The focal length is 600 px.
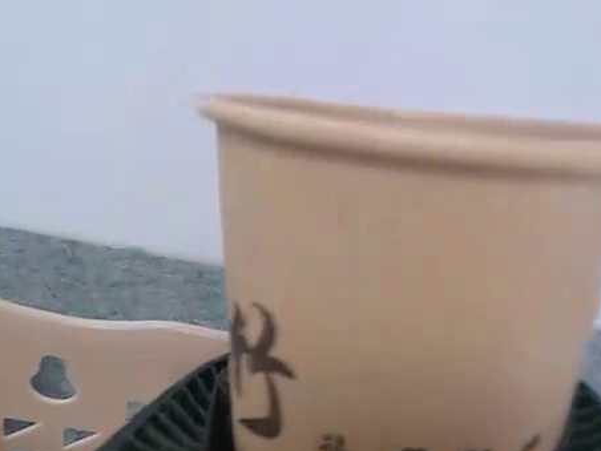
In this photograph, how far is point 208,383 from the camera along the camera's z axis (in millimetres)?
113

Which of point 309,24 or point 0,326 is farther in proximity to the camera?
point 309,24

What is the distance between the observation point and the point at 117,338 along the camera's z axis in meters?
0.147

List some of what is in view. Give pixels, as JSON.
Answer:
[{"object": "paper cup", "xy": [423, 335]}]

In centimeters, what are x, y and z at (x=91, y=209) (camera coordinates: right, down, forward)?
(-13.5, -1.0, 39.8)

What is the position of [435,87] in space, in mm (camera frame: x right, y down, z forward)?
(80, -82, 358)

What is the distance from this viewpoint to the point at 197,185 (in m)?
0.393

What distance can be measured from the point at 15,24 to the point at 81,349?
0.802 ft

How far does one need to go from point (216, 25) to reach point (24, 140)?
13.6 centimetres

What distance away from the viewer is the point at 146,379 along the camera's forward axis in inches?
6.04

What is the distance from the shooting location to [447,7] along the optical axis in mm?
330

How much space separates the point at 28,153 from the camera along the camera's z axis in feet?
1.224

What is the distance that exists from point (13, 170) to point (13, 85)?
5.6cm

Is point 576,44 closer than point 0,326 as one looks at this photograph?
No

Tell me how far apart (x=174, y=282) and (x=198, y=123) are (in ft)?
0.323

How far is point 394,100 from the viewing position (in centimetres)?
36.2

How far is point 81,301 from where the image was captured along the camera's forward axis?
344 millimetres

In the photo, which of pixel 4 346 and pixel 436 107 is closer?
pixel 4 346
